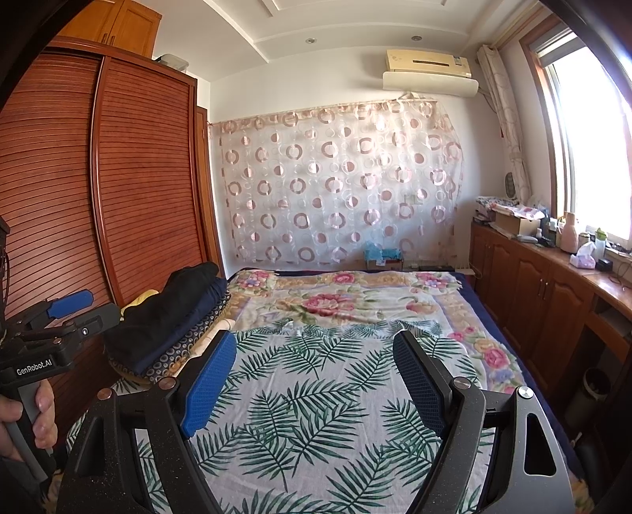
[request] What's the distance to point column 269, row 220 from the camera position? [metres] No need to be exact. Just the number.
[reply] 2.19
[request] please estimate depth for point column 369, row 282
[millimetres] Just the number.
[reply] 1364
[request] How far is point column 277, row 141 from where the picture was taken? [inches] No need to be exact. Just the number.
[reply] 77
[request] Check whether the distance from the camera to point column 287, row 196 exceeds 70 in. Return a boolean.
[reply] True
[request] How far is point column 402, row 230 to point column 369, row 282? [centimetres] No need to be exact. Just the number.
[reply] 86
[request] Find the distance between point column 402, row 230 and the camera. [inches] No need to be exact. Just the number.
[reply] 78
